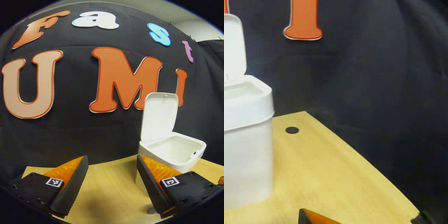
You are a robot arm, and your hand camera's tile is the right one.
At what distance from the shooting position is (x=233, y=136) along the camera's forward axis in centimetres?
20.8

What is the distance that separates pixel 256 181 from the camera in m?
0.277

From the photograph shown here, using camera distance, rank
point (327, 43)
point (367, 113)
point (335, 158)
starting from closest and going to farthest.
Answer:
1. point (335, 158)
2. point (327, 43)
3. point (367, 113)

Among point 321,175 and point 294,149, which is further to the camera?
point 294,149

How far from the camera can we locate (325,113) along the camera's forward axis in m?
0.872

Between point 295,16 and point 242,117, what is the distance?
0.493m

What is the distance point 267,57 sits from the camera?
534 mm

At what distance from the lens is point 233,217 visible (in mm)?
250

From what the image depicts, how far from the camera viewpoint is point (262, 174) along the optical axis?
10.94 inches

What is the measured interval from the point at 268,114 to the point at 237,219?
27.0 centimetres

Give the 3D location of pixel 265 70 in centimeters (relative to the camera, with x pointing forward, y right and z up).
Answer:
(55.7, -23.4, 17.3)

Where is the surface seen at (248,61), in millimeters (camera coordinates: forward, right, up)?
(498, -267, 204)

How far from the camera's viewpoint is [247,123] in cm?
21.5

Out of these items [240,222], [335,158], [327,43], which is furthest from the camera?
[327,43]

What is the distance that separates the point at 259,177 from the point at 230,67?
0.293 m

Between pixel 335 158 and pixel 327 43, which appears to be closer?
pixel 335 158

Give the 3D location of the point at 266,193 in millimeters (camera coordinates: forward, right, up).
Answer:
(312, -140, -203)

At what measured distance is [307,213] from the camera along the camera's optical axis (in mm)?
121

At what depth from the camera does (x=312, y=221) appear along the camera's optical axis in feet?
0.357

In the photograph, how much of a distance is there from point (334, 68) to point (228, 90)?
0.498 m

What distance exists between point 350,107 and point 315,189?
20.03 inches

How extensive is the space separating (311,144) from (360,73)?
41.7cm
